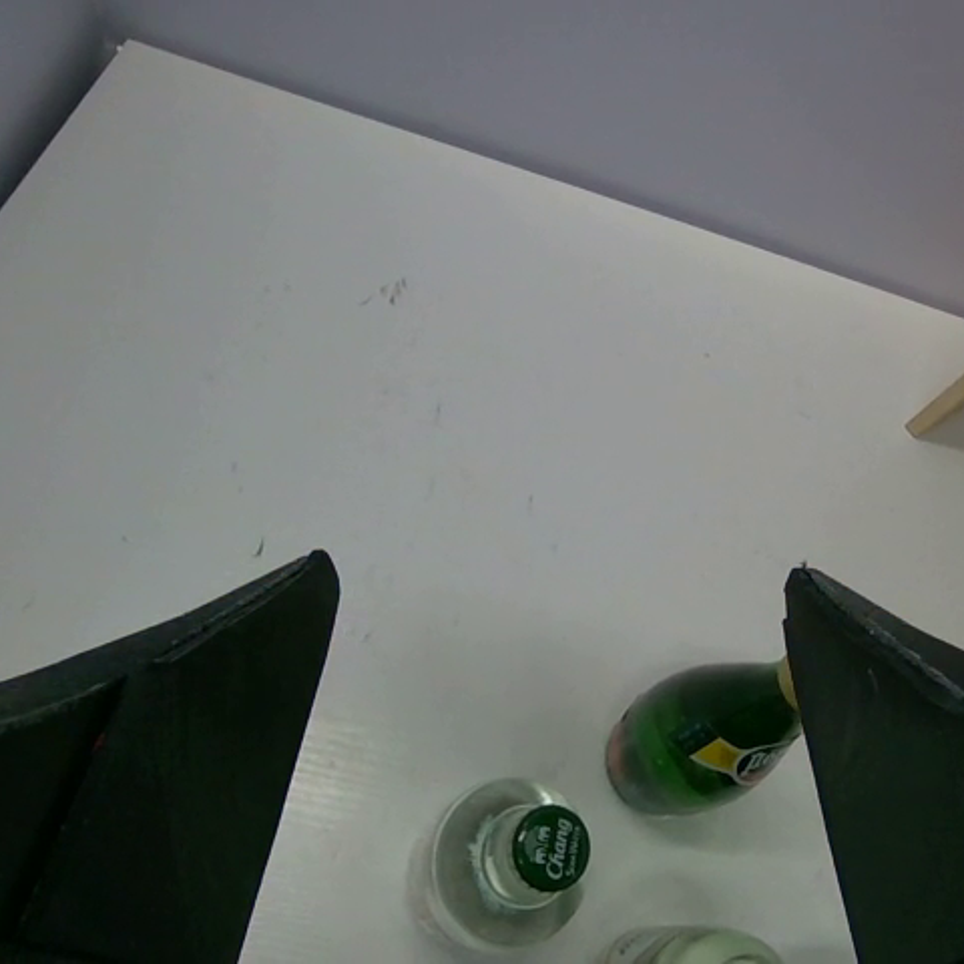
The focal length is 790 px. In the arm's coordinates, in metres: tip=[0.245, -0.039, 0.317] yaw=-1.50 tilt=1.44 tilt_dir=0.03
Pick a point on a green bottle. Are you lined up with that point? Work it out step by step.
Green bottle: pixel (701, 738)
Going straight down, the gripper lands at: (386, 821)
Offset right in the picture ≈ 0.124 m
Offset up in the picture ≈ 0.027 m
Picture right, in the arm's axes = (cos(yaw), sin(yaw)) = (cos(-1.50), sin(-1.50)) = (0.071, -0.997)
Picture up, in the arm's axes = (-sin(yaw), cos(yaw)) = (0.997, 0.071)
Move = offset right × picture right + offset up × picture up = 0.124 × (0.071, -0.997) + 0.027 × (0.997, 0.071) = (0.036, -0.122) m
New position = tip + move = (0.245, -0.039) + (0.036, -0.122) = (0.281, -0.161) m
Distance to move = √(0.036² + (-0.122)²) = 0.127 m
Lined up (within 0.02 m)? 0.127 ≥ 0.02, so no
